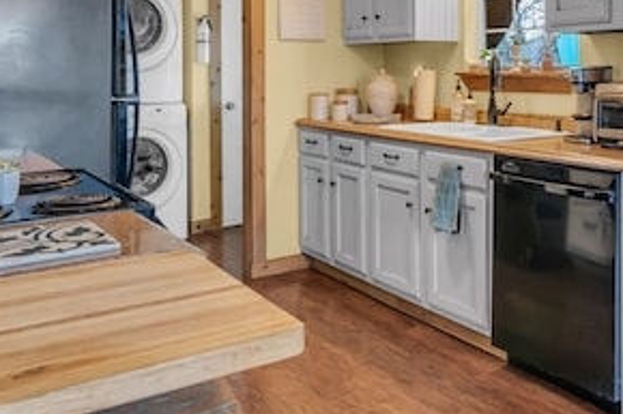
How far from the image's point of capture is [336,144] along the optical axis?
13.7 ft

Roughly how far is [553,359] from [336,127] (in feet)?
6.26

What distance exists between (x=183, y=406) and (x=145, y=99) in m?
4.75

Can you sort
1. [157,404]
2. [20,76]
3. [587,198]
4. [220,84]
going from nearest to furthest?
[157,404] < [587,198] < [20,76] < [220,84]

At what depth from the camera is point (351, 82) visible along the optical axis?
4.83 m

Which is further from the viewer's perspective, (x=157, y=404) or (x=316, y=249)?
(x=316, y=249)

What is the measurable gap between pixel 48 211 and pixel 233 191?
4289 millimetres

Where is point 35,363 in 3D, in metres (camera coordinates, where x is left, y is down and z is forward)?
(0.29, 0.16, 0.85)

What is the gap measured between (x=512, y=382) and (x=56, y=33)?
228 centimetres

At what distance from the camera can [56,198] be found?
196 cm

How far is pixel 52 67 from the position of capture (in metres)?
3.00

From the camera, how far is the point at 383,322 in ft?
12.1

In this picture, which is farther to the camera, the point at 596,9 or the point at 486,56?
the point at 486,56

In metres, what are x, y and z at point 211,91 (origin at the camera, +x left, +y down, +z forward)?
(0.79, -0.96, 6.03)

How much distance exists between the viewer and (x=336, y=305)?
3991 millimetres

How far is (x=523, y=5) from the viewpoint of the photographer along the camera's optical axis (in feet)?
12.1

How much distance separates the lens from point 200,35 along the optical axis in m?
5.82

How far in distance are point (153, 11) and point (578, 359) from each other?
418 cm

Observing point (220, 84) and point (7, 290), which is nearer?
point (7, 290)

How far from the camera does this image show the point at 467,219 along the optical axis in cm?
316

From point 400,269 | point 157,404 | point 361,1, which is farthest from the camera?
point 361,1

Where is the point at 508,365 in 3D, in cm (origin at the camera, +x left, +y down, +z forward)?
(-83, 66, 303)

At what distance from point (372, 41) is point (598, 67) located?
1.74 m
